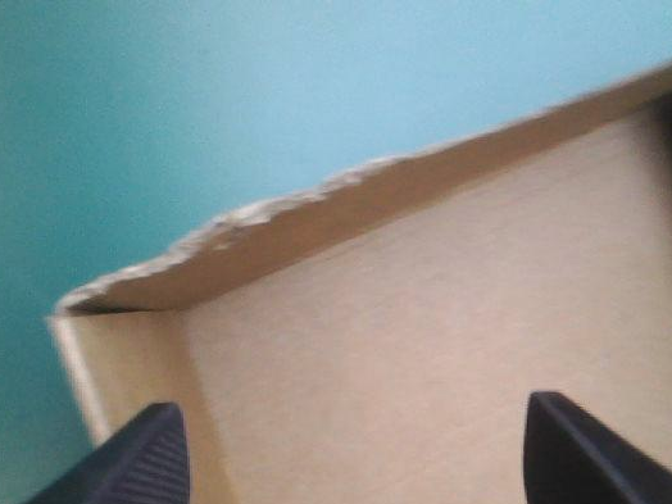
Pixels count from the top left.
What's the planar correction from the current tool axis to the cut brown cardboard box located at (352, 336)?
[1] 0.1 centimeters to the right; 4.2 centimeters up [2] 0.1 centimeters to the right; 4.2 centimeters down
2

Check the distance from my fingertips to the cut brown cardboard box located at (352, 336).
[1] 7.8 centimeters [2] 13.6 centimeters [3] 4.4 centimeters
2

